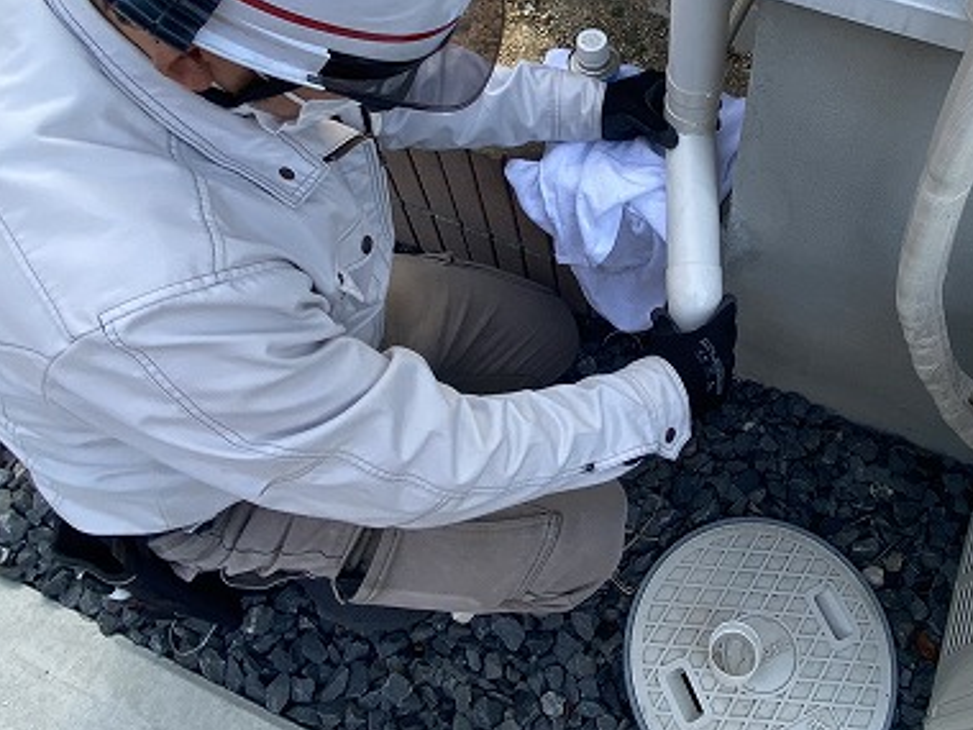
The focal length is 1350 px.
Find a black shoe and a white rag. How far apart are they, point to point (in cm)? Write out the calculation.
Black shoe: at (147, 577), depth: about 134.0 cm
White rag: at (613, 211), depth: about 149.3 cm
Gap in the image plane: about 58.9 cm
Depth gap = 149.3 - 134.0 = 15.3 cm
Total distance = sqrt(gap in the image plane^2 + depth gap^2) = sqrt(58.9^2 + 15.3^2) = 60.9 cm
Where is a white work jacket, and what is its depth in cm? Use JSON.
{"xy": [218, 283], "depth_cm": 104.2}
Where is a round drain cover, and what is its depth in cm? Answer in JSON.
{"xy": [761, 667], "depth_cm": 149.7}
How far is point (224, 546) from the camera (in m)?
1.356
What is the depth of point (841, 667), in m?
1.508
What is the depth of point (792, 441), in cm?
170.1
